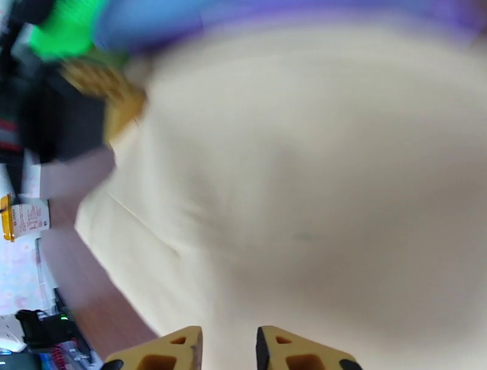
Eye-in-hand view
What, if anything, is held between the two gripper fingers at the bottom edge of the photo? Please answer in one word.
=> Nothing
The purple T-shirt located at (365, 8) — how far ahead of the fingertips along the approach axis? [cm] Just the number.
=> 6.1
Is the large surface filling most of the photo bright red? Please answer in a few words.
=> No, it is beige.
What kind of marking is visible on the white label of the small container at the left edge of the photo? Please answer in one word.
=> Text
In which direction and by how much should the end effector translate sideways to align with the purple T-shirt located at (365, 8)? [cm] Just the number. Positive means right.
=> 6.3
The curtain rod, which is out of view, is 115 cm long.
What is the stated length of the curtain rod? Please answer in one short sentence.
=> The curtain rod is 115 cm long.
